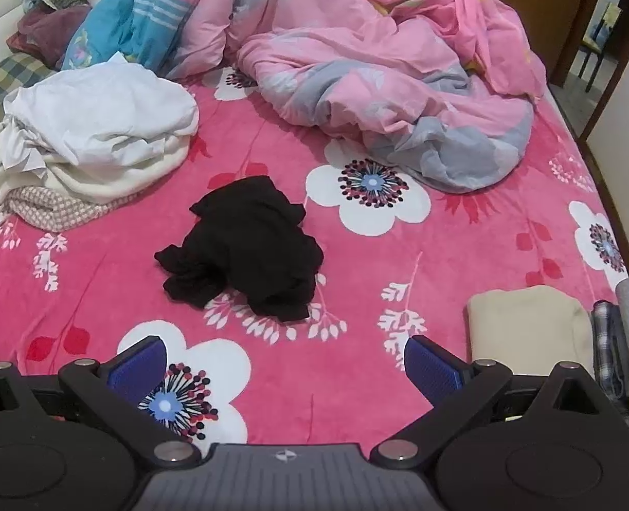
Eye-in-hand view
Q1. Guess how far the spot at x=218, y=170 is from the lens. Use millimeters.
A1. ~716 mm

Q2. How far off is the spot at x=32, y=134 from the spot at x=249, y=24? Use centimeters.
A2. ~56.6 cm

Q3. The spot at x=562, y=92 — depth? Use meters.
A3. ~2.091 m

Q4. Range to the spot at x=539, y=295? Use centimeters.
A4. ~55.0 cm

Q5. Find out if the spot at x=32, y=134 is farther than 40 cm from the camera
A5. Yes

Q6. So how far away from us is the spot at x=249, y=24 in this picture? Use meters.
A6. ~0.823 m

